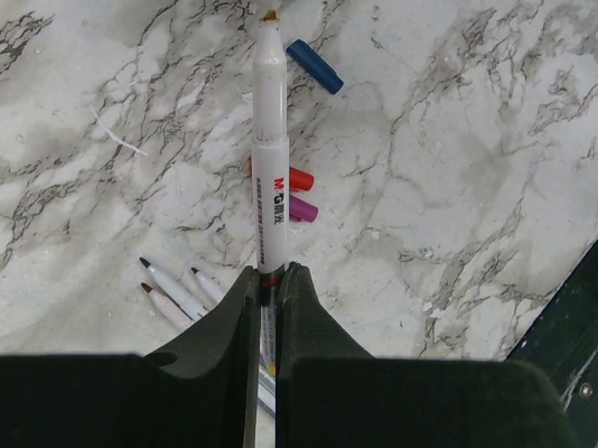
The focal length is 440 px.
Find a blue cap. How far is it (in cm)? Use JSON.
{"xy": [316, 67], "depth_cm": 27.7}
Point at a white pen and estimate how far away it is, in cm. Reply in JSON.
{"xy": [270, 159], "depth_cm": 10.9}
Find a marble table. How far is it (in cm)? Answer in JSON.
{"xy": [493, 171], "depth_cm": 33.4}
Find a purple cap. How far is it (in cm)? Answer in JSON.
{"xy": [304, 210], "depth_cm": 27.4}
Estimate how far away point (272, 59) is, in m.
0.095
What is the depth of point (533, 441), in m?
0.030
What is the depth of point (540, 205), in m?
0.350
